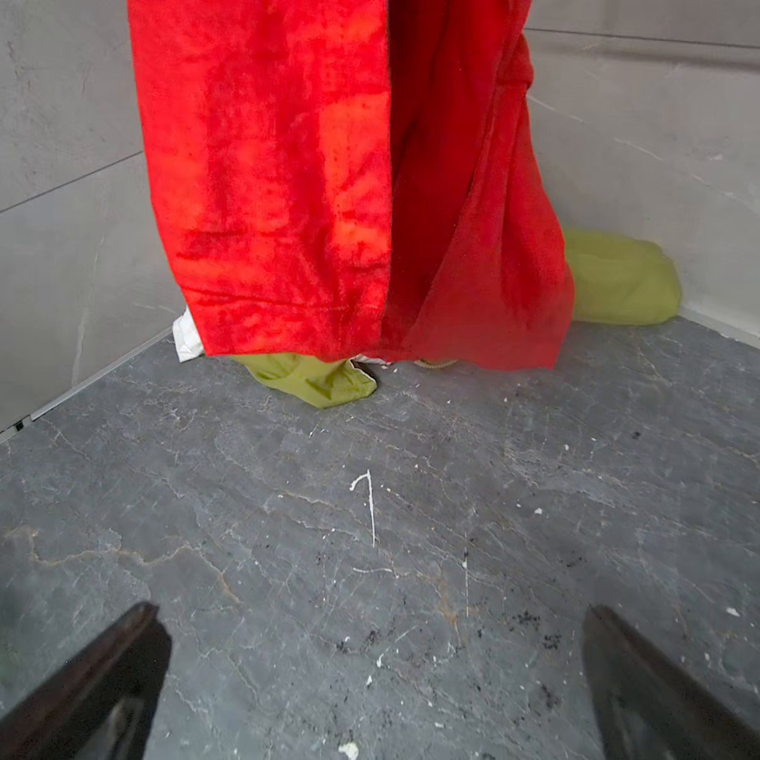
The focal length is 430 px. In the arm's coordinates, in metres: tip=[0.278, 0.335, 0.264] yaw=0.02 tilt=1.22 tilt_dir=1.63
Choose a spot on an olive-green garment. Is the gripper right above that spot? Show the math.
Olive-green garment: at (325, 384)
Where the gripper would land: (413, 743)
Error right in the picture ≈ -0.072 m
Error up in the picture ≈ 0.279 m
Picture right, in the arm's axes = (cos(yaw), sin(yaw)) = (cos(0.02), sin(0.02)) = (1.000, 0.020)
Picture up, in the arm's axes = (-sin(yaw), cos(yaw)) = (-0.020, 1.000)
Move = error right × picture right + error up × picture up = -0.072 × (1.000, 0.020) + 0.279 × (-0.020, 1.000) = (-0.078, 0.278) m
New position = tip + move = (0.278, 0.335) + (-0.078, 0.278) = (0.200, 0.613) m
Length of the move = √((-0.078)² + 0.278²) = 0.289 m
Lined up (within 0.02 m)? 0.289 ≥ 0.02, so no
